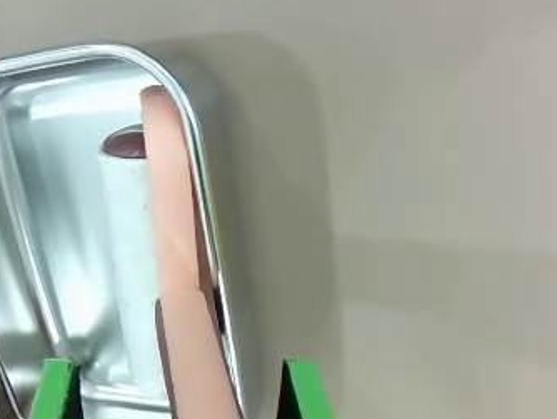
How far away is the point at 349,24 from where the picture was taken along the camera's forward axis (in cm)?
20.8

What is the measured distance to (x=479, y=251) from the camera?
227 mm

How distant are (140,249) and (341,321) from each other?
0.093m

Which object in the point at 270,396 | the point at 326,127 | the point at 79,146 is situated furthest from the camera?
the point at 270,396

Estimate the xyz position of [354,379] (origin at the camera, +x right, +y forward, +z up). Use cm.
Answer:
(3.5, 26.0, -7.4)

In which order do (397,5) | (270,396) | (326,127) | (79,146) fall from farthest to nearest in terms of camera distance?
1. (270,396)
2. (79,146)
3. (326,127)
4. (397,5)

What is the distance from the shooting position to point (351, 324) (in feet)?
0.824

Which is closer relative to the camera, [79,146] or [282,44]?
[282,44]

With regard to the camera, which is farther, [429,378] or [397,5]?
[429,378]

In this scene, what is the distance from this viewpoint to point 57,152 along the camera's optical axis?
0.251 metres

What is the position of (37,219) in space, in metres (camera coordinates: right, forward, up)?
(-0.111, 0.266, -0.004)

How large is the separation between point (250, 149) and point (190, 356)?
9.8cm

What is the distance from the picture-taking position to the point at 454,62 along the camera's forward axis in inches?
8.07

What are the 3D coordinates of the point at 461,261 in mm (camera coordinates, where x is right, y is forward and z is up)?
(72, 231, -19)

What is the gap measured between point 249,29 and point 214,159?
0.165ft

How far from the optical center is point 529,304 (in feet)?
0.754

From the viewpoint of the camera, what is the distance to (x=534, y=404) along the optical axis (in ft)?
0.803

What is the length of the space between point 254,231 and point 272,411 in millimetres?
92

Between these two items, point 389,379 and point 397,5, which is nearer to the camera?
point 397,5

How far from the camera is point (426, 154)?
219 mm

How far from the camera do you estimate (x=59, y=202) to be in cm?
26.0

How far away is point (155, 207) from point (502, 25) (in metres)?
0.134

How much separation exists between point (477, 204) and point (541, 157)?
3.0cm
